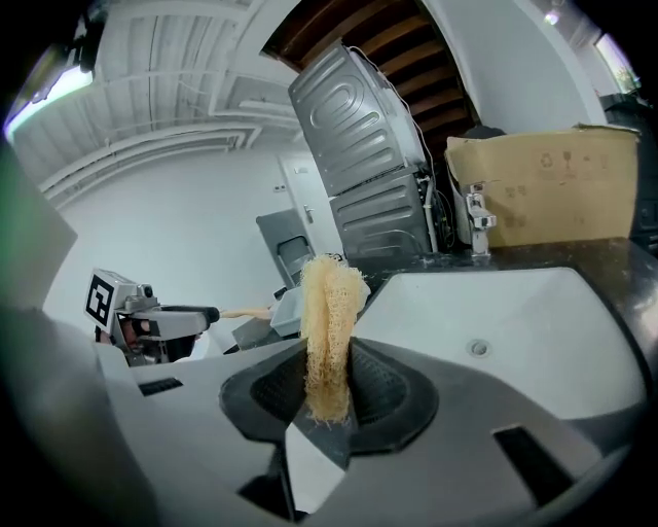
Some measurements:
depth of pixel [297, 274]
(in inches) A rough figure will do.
85 in

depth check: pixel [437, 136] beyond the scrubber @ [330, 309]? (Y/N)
Y

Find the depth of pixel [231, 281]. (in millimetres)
1723 mm

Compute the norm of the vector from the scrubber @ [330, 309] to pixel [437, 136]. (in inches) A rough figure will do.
102 in

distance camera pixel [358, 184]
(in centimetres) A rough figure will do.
74 cm

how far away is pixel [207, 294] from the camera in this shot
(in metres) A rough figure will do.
1.51 m

